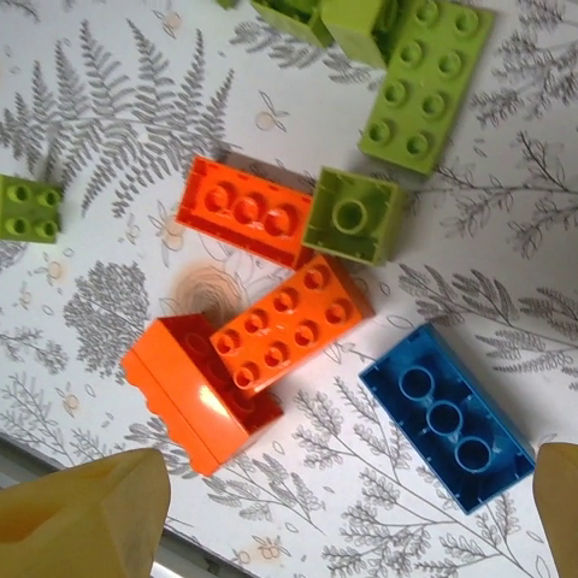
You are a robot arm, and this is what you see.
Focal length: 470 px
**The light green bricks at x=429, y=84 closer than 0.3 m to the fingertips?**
Yes

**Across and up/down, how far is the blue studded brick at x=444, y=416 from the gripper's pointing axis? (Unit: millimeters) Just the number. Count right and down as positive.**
(36, 44)

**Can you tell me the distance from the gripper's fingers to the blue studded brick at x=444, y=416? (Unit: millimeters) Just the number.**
89

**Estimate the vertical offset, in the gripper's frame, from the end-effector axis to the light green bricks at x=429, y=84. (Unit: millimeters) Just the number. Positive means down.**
-67

